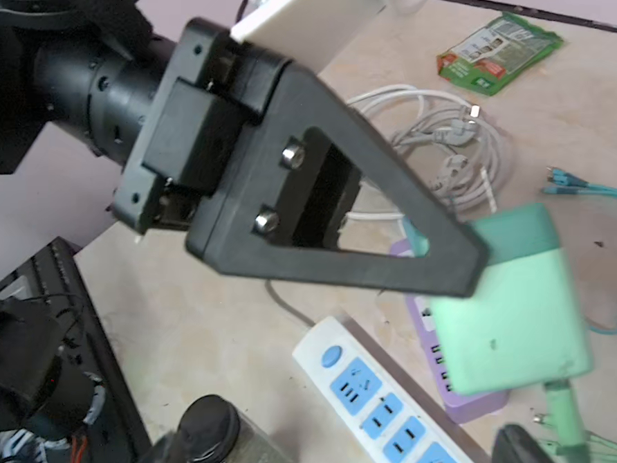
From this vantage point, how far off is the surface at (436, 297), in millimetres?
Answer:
It's about 139 millimetres away.
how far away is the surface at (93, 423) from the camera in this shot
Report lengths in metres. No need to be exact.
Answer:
Maybe 0.50 metres.
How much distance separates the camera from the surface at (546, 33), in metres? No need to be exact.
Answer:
The camera is 0.59 metres from the surface at (546, 33).
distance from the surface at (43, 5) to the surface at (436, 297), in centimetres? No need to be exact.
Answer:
They're about 16 centimetres apart.
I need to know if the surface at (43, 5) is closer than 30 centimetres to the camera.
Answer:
yes
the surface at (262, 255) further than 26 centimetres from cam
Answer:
no
